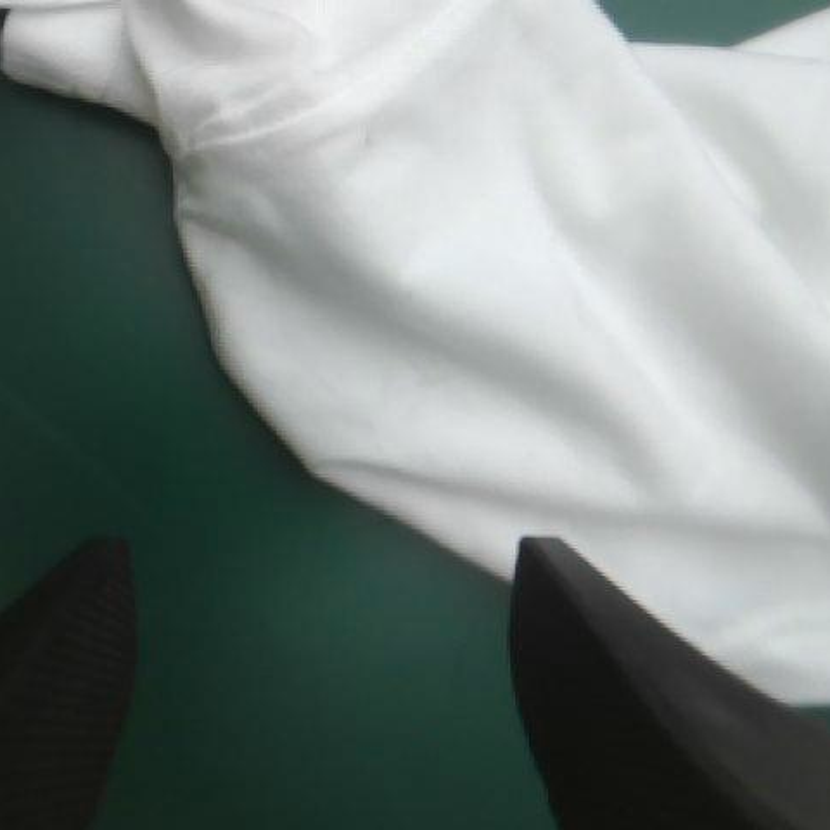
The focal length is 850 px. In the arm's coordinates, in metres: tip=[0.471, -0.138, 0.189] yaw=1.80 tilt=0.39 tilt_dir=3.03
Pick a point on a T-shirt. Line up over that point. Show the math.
T-shirt: at (502, 260)
Spot straight below the gripper: (275, 500)
Offset right in the picture: about 0.056 m
Offset up in the picture: about 0.059 m
Picture right, in the arm's axes = (cos(yaw), sin(yaw)) = (cos(1.80), sin(1.80)) = (-0.227, 0.974)
Picture up, in the arm's axes = (-sin(yaw), cos(yaw)) = (-0.974, -0.227)
Move = offset right * picture right + offset up * picture up = 0.056 * (-0.227, 0.974) + 0.059 * (-0.974, -0.227) = (-0.070, 0.041) m
New position = tip + move = (0.471, -0.138) + (-0.070, 0.041) = (0.401, -0.097) m
Distance to move = sqrt((-0.070)^2 + 0.041^2) = 0.081 m
Lined up before the move (within 0.02 m)? 0.081 >= 0.02, so no
